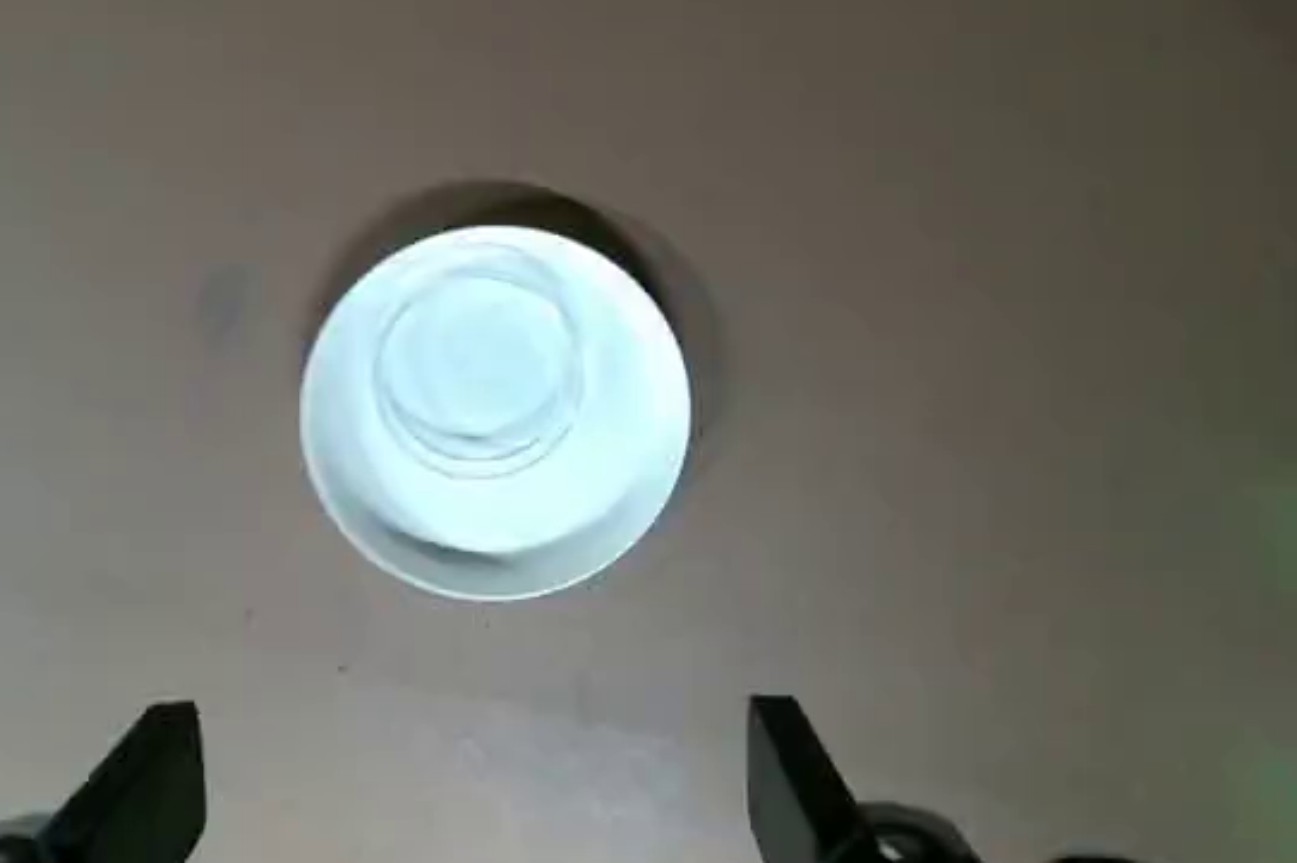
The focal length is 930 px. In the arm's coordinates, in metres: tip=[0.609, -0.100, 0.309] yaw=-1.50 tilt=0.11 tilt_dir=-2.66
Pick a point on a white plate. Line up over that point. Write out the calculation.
White plate: pixel (495, 389)
Going straight down, the gripper lands at: (489, 362)
Gap right in the image ≈ 0.003 m
Gap up in the image ≈ -0.013 m
Image right, in the arm's axes = (cos(yaw), sin(yaw)) = (cos(-1.50), sin(-1.50)) = (0.071, -0.997)
Image up, in the arm's axes = (-sin(yaw), cos(yaw)) = (0.997, 0.071)
Move = gap right × image right + gap up × image up = 0.003 × (0.071, -0.997) + (-0.013) × (0.997, 0.071) = (-0.013, -0.004) m
Target = tip + move = (0.609, -0.100) + (-0.013, -0.004) = (0.596, -0.104) m
Distance to move = √((-0.013)² + (-0.004)²) = 0.014 m
Lined up to begin with (within 0.02 m)? 0.014 < 0.02, so yes
